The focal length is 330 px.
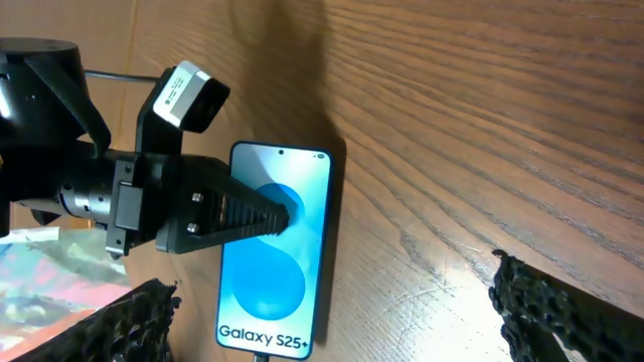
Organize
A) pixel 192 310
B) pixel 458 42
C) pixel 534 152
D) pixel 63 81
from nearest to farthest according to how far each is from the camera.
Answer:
pixel 534 152
pixel 458 42
pixel 63 81
pixel 192 310

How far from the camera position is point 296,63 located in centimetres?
28.0

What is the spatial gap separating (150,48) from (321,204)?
0.553 m

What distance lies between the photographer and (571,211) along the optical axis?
0.455 ft

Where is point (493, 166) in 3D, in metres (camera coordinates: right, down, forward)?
(0.087, -0.006, 0.162)

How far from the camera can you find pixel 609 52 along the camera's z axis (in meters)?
0.131

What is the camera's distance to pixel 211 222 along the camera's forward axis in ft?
0.747

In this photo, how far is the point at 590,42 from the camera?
0.135 meters

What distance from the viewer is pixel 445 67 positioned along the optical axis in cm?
18.2

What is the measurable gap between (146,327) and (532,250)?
0.157 m

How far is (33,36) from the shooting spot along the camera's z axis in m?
0.612

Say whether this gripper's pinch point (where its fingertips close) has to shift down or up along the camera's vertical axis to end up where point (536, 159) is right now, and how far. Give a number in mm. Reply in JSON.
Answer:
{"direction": "up", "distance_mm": 44}

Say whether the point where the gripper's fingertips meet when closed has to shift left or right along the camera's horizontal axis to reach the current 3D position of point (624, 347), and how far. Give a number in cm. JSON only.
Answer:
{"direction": "right", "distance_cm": 5.6}

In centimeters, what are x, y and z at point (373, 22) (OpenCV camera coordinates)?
(3.7, -10.6, 21.9)

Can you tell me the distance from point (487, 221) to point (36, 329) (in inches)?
46.39

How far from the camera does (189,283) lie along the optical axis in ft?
1.446

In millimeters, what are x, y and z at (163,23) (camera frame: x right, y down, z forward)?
(-261, -262, 545)

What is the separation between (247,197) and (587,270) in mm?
186

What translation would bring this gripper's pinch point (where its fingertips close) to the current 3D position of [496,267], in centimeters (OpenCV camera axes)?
(8.8, 0.9, 6.5)

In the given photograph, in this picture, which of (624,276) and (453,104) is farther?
(453,104)

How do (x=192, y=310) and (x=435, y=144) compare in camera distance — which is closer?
(x=435, y=144)

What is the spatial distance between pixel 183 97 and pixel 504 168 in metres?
0.192

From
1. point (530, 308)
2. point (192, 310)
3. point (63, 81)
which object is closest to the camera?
point (530, 308)

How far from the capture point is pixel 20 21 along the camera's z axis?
23.39 inches

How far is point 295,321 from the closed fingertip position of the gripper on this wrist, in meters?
0.158

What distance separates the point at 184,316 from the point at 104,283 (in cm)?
65.7

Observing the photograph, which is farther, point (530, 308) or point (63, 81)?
point (63, 81)
